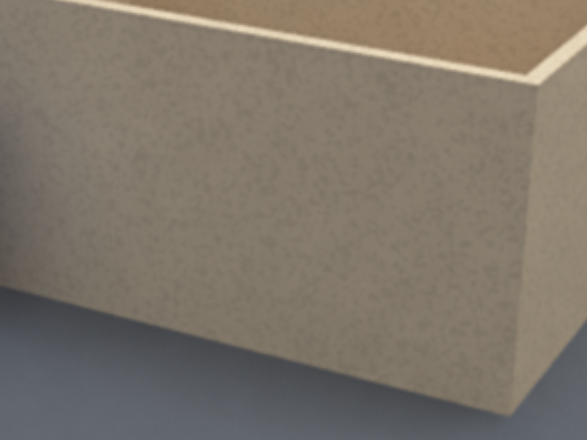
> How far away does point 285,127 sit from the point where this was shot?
86.2 centimeters
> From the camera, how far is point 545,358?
90.1 centimeters
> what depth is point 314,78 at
84.5 centimeters
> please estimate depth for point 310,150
86.0 centimeters
